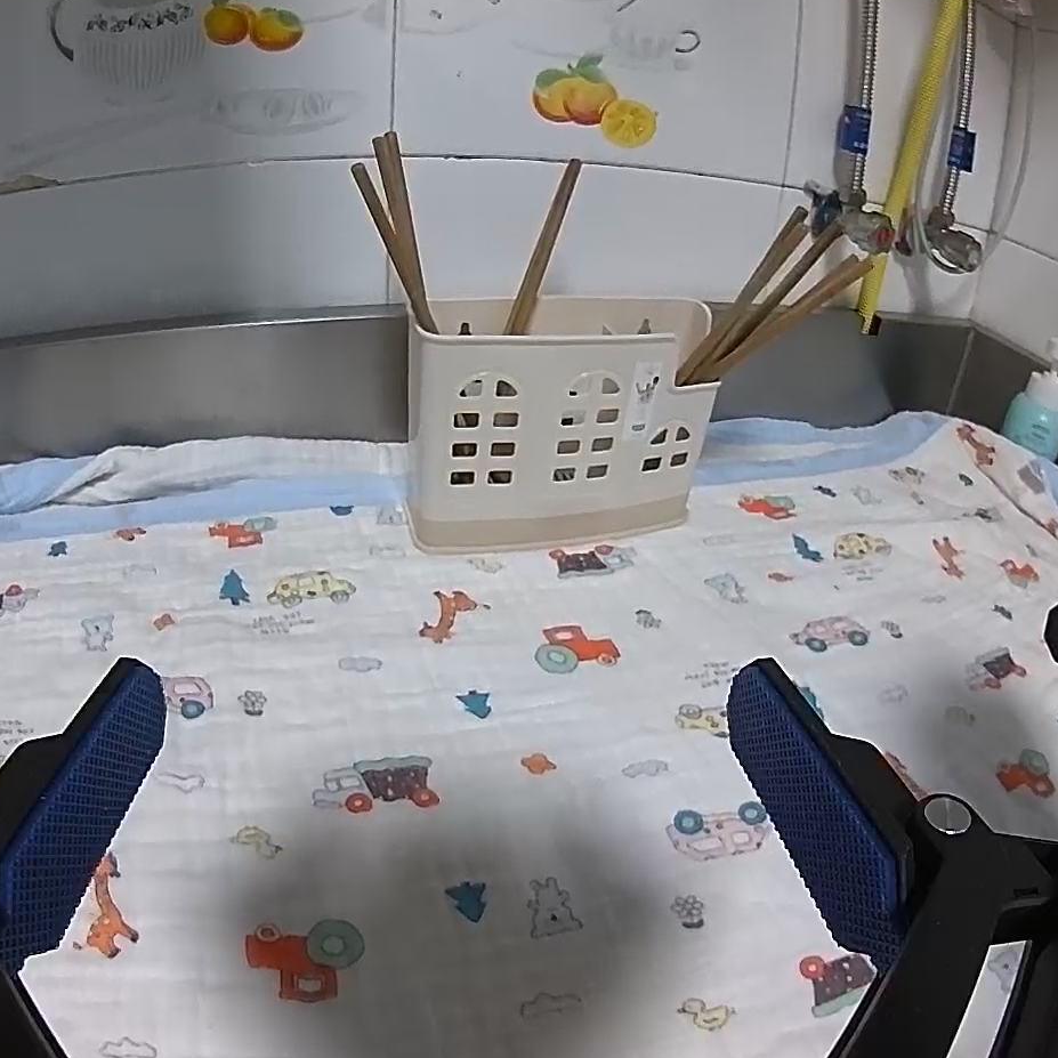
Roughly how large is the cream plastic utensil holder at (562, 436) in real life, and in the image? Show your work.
Real span ≈ 15.8 cm
Opposite edges: (562, 297), (564, 545)
Span in the image = √((564 - 562)² + (545 - 297)²) = 248 px
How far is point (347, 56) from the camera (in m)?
0.41
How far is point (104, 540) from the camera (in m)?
0.42
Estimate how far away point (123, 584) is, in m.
0.39
